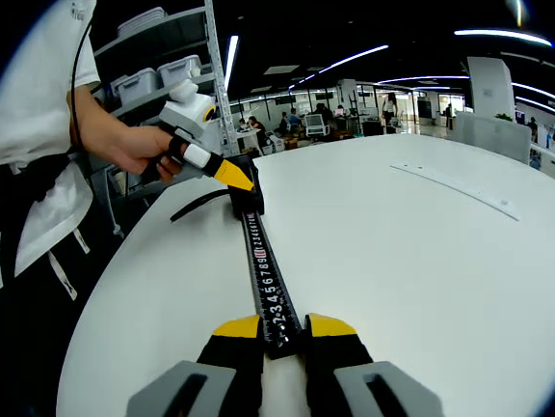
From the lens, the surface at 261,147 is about 4.927 m away.
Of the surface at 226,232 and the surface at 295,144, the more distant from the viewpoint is the surface at 295,144.
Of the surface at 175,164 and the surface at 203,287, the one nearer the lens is the surface at 203,287.
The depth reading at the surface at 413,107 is 4.587 m.
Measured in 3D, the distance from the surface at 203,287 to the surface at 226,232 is 0.099 m.
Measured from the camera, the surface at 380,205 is 0.245 m away.
